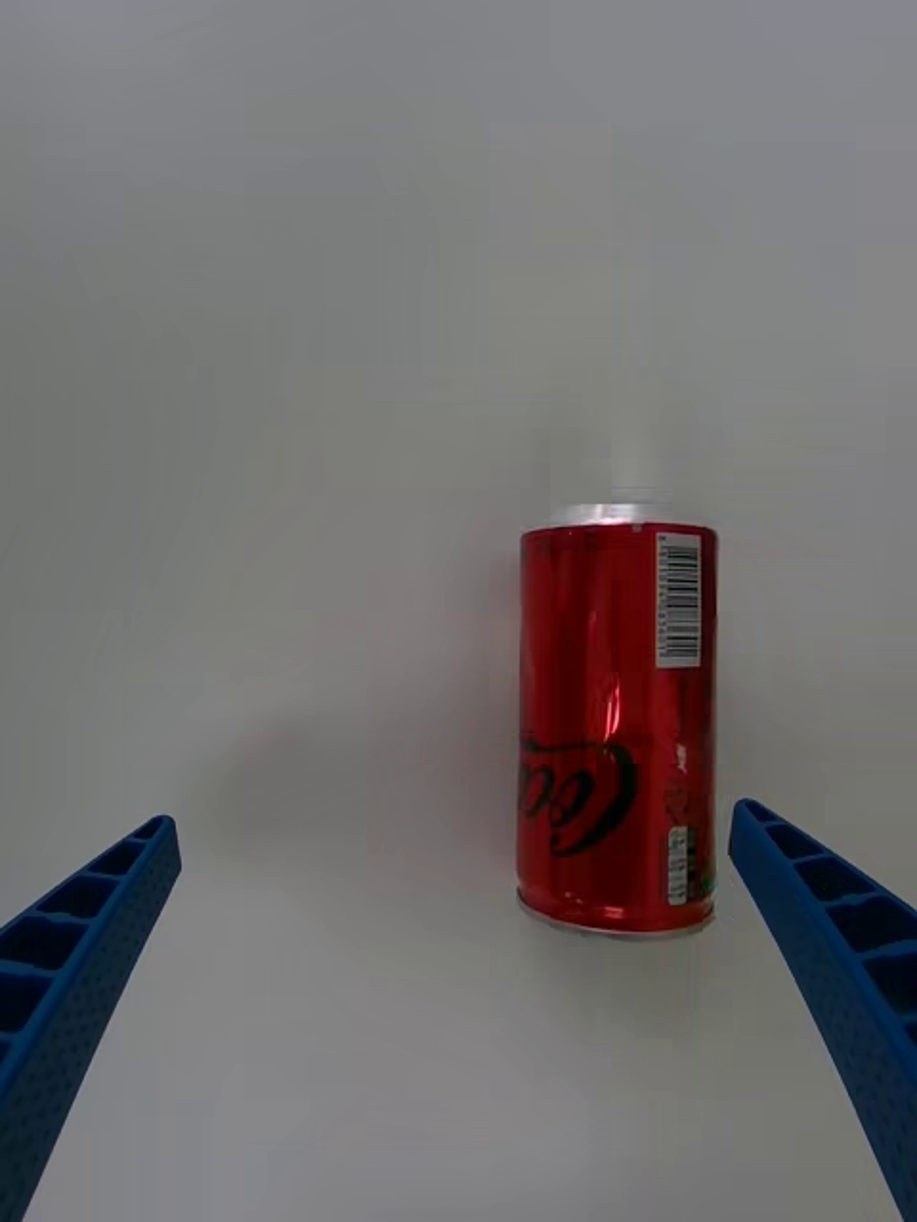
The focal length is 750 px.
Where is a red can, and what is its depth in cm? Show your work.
Position in the image: (619, 634)
Opposite edges: (523, 719), (714, 720)
Size in pixels = sqrt((714 - 523)^2 + (720 - 719)^2) = 191 px
Physical size: about 4.8 cm
Distance from the camera = focal length * physical size / size in pixels = 750 * 4.8 / 191 = 18.8 cm
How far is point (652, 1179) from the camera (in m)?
0.230
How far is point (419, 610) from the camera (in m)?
0.222
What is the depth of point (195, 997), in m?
0.209
